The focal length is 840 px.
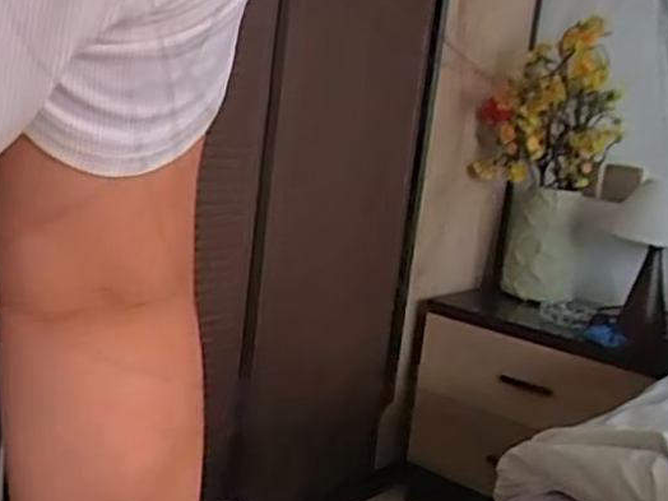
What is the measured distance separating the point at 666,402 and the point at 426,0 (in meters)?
0.90

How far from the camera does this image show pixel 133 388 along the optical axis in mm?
342

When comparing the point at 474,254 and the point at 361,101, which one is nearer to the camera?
the point at 361,101

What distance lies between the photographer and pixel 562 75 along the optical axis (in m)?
1.73

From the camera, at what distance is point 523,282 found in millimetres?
1911

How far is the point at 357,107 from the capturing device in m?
1.73

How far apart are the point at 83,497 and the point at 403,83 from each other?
1.46 m

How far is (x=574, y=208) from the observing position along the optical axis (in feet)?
6.34

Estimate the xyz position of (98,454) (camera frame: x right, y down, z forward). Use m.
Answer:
(-0.093, 0.080, 0.330)

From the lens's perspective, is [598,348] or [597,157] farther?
[597,157]

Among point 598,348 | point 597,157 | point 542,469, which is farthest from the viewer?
point 597,157

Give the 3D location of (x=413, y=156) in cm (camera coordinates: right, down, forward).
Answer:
(16.5, -19.6, 175.1)

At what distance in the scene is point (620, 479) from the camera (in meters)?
0.81

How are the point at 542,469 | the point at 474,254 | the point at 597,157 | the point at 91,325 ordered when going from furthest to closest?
1. the point at 474,254
2. the point at 597,157
3. the point at 542,469
4. the point at 91,325

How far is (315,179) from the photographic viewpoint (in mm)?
1731

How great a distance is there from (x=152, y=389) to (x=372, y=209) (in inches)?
56.78

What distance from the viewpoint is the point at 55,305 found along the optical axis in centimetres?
34.6

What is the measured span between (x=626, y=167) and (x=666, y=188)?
0.437 feet

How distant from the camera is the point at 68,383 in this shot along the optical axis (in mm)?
339

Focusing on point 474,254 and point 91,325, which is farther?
point 474,254

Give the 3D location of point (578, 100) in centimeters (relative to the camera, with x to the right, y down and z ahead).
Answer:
(52.0, -32.1, 181.1)

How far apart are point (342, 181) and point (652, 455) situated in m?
1.02
